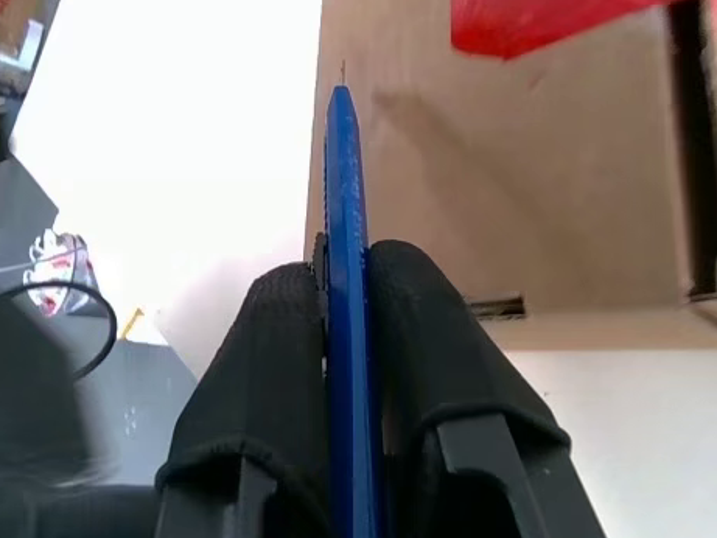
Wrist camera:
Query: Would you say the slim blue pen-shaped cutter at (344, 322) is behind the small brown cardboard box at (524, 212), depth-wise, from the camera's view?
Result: no
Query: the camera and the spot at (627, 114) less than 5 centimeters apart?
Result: no
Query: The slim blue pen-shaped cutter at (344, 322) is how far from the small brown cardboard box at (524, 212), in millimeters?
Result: 50 millimeters
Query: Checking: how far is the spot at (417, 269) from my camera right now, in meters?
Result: Around 0.082 meters.
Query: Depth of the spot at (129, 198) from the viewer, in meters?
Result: It's roughly 0.367 meters from the lens.
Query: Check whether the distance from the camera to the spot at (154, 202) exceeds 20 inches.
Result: no
